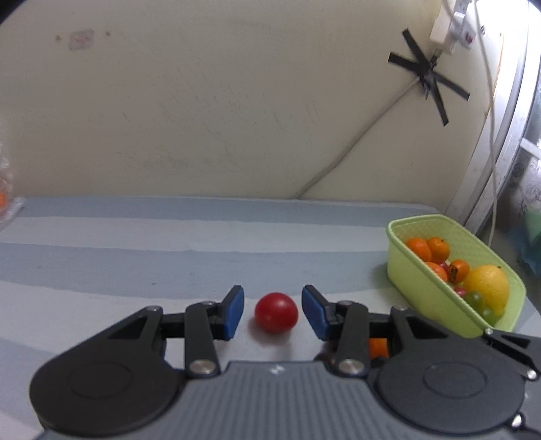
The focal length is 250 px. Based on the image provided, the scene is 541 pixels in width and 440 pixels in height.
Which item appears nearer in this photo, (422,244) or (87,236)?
(87,236)

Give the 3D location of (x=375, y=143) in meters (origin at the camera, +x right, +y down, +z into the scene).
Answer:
(0.159, -0.145, 0.368)

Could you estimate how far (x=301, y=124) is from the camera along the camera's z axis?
1.049 ft

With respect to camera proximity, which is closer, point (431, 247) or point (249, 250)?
point (249, 250)

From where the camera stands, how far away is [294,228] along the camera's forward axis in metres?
0.306

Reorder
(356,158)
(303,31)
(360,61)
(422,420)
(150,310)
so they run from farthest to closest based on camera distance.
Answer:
(356,158)
(360,61)
(303,31)
(150,310)
(422,420)

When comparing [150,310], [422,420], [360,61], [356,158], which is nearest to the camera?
[422,420]

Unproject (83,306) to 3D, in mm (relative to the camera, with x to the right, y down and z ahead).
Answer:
(-154, 58, 150)

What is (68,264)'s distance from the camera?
0.177 metres

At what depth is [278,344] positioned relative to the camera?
171 millimetres

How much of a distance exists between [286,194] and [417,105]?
276 mm

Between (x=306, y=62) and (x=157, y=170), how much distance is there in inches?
9.39

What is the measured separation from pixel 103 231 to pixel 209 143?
0.558 feet

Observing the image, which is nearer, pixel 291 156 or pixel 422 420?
pixel 422 420

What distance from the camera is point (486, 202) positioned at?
1.481 ft

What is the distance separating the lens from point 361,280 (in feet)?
0.806

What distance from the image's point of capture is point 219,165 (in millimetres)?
326

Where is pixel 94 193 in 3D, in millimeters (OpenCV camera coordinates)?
(-257, -56, 283)

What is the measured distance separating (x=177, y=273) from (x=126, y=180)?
0.587 ft

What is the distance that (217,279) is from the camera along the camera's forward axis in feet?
0.697

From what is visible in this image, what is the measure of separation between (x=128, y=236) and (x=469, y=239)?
0.428 m

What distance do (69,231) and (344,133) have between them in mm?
385

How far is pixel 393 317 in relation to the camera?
85mm
